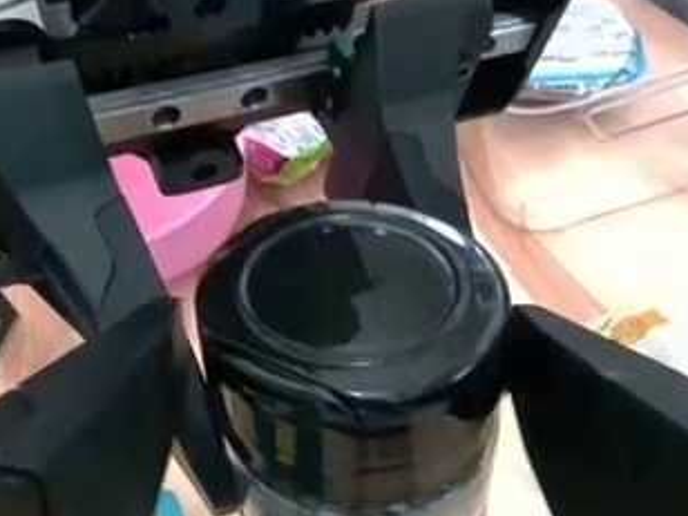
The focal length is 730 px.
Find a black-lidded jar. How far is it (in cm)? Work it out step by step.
Pixel: (351, 298)
Opposite edges: (222, 405), (494, 405)
Size in the image = 494 − 222 = 272 px
True size ≈ 3.6 cm
Depth = focal length × true size ÷ size in the image = 730 × 3.6 ÷ 272 = 9.7 cm
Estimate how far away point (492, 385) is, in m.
0.093
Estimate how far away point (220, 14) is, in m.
0.141
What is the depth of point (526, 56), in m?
0.184
